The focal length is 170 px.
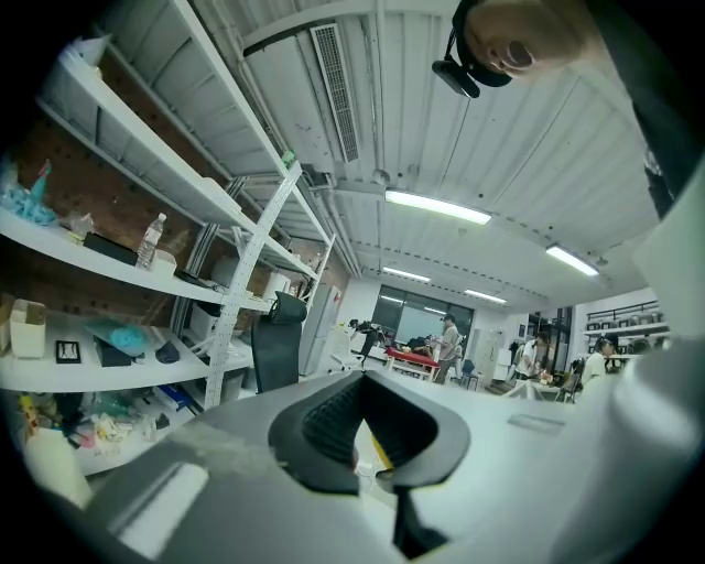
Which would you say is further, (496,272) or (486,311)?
(486,311)

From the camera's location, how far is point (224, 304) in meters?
0.72

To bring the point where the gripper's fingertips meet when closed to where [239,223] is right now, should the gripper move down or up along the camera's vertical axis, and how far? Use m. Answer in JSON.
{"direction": "up", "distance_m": 0.364}

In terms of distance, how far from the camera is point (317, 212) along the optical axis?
237.9 cm

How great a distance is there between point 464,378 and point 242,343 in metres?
5.04

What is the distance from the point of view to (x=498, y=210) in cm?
161.4

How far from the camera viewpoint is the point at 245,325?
160.0cm

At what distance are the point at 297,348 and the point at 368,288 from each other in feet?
12.49

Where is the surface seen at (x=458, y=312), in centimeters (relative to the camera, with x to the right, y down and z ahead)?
(294.8, 78.2, 432.9)

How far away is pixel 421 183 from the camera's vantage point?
1736mm

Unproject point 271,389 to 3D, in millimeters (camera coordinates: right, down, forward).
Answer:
(-428, 527, 706)

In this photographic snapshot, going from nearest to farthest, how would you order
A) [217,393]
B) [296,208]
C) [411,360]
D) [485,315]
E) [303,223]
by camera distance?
[217,393] → [296,208] → [303,223] → [411,360] → [485,315]

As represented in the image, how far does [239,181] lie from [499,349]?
620.7cm

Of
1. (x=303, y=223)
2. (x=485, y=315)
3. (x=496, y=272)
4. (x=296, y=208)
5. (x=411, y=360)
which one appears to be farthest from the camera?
(x=485, y=315)

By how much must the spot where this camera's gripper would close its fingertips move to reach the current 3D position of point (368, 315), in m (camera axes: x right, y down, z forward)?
(0.323, 0.784, 4.399)

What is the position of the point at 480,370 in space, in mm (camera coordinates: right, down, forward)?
(3410, 2350, 3642)

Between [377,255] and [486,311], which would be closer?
[377,255]

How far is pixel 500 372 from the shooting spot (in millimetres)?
3435

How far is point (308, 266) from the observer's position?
1.75 metres

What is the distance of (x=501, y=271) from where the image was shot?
281.0 cm

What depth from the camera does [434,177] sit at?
1595 mm

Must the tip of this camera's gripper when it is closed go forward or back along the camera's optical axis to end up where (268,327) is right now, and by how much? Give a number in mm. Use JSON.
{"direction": "forward", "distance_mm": 637}

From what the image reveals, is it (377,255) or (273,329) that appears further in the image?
(377,255)

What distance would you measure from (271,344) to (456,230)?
2766 millimetres

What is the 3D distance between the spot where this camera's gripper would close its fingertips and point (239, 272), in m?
0.94

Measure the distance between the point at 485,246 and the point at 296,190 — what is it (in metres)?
2.89

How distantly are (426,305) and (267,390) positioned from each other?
447.8 cm
